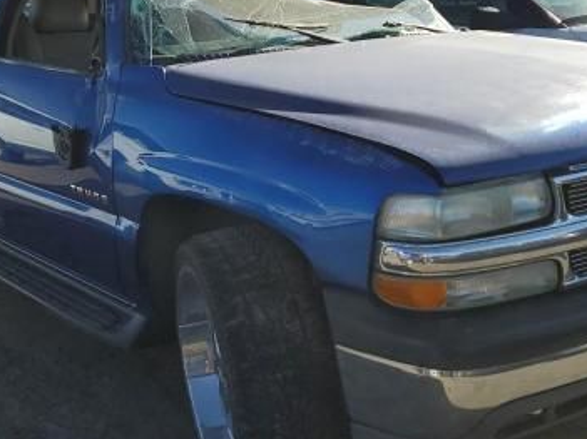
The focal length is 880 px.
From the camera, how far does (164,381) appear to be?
3773 mm

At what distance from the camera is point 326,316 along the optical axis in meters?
2.43

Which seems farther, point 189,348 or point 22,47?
point 22,47

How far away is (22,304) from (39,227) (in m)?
1.19

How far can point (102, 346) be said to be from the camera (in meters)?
4.15

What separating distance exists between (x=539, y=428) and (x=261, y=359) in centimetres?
77

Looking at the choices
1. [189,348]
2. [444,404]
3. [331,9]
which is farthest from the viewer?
[331,9]

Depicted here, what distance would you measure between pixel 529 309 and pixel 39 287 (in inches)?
84.3

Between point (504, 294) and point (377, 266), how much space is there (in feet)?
1.11

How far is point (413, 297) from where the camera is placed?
7.33ft

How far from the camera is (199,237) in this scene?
2669 mm

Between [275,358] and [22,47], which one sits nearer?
[275,358]

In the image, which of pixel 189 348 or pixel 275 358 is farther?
pixel 189 348

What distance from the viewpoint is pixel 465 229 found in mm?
2248

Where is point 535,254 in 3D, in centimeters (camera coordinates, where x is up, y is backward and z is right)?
(-9, -227, 62)

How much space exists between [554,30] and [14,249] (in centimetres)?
412

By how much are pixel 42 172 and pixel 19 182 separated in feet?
0.89

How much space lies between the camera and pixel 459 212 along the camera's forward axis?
223 centimetres

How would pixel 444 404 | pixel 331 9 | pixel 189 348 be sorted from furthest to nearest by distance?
pixel 331 9 > pixel 189 348 > pixel 444 404

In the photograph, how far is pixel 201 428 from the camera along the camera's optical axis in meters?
2.96

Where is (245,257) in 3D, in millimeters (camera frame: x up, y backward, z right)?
(-111, -2551, -141)

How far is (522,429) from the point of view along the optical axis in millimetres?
2382

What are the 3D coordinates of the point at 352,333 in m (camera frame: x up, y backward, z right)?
(-0.29, -2.30, 0.15)
